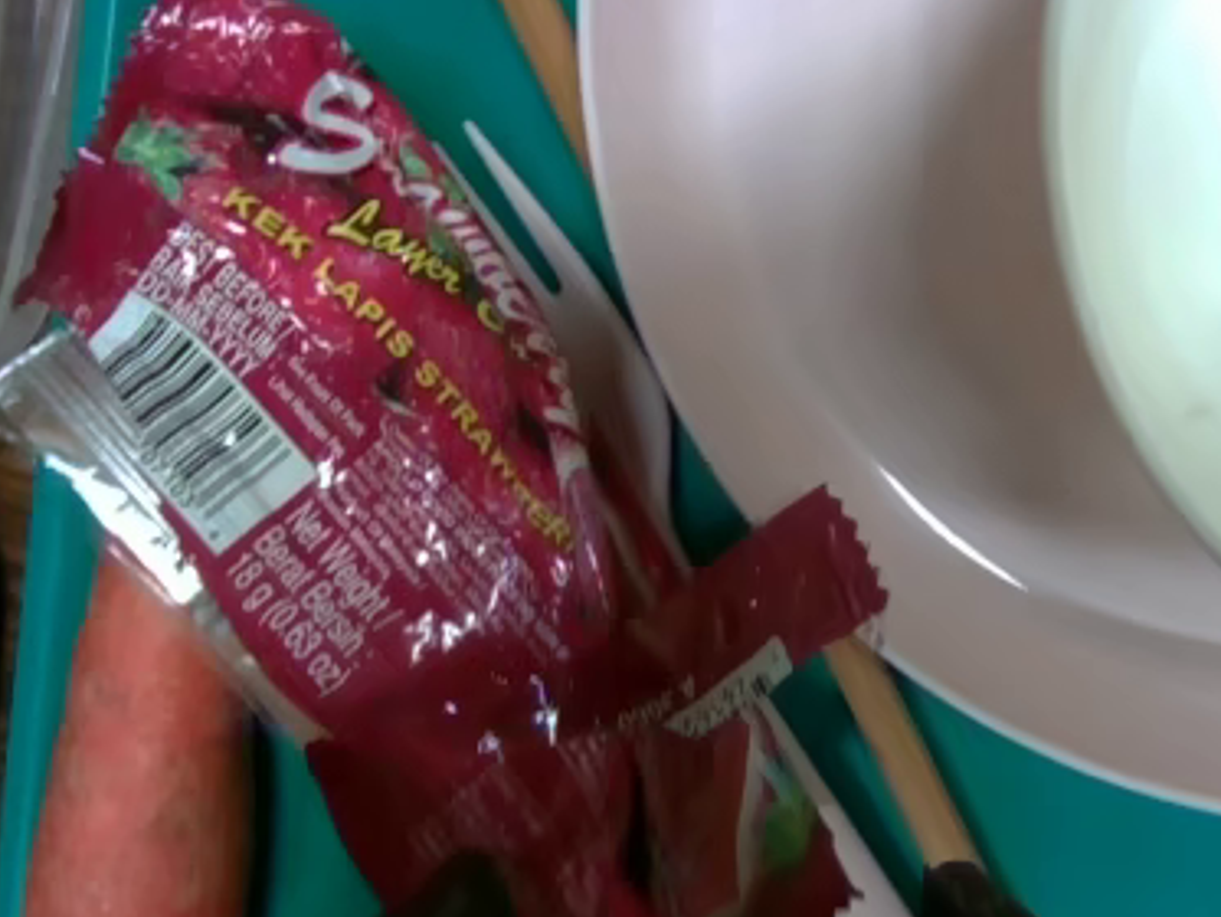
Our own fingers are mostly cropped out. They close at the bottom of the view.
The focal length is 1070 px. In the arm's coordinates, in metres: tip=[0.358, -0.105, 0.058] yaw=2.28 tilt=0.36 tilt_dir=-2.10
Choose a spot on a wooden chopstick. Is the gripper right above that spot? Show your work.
Wooden chopstick: at (928, 820)
Spot straight below the gripper: (741, 782)
Offset right in the picture ≈ 0.024 m
Offset up in the picture ≈ -0.012 m
Picture right, in the arm's axes = (cos(yaw), sin(yaw)) = (cos(2.28), sin(2.28)) = (-0.651, 0.759)
Picture up, in the arm's axes = (-sin(yaw), cos(yaw)) = (-0.759, -0.651)
Move = offset right * picture right + offset up * picture up = 0.024 * (-0.651, 0.759) + (-0.012) * (-0.759, -0.651) = (-0.007, 0.026) m
Goal = tip + move = (0.358, -0.105) + (-0.007, 0.026) = (0.351, -0.079) m
Distance to move = sqrt((-0.007)^2 + 0.026^2) = 0.027 m
Lined up (within 0.02 m)? 0.027 >= 0.02, so no
